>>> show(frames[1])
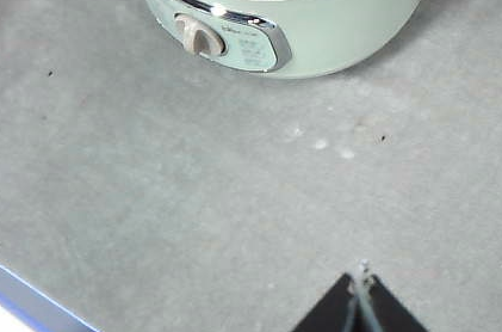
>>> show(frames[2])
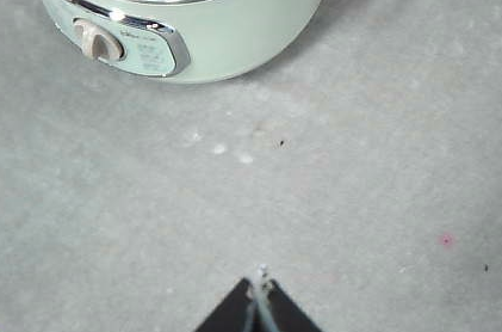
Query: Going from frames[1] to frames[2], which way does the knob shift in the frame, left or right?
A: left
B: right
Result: A
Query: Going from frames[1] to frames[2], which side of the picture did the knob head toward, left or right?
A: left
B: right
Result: A
